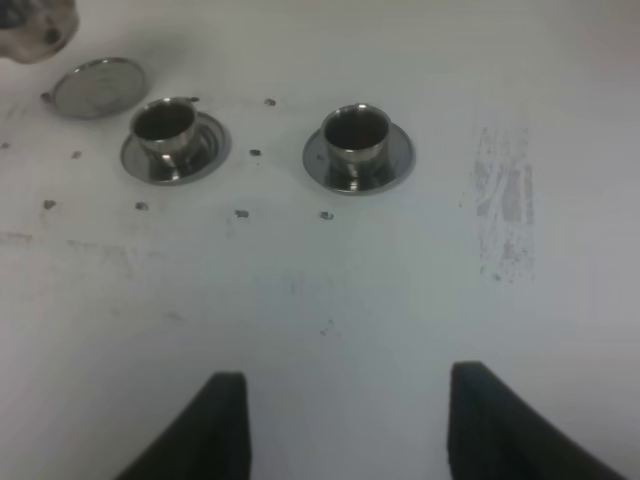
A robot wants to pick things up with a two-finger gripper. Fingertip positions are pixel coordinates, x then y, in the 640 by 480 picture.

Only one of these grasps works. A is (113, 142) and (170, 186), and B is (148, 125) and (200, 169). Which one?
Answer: B

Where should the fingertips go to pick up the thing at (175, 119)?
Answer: [[123, 157], [217, 126]]

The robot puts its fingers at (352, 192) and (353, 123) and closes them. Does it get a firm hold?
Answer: Yes

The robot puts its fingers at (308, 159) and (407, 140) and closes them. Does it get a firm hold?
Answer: Yes

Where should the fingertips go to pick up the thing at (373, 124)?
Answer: [[314, 170], [407, 136]]

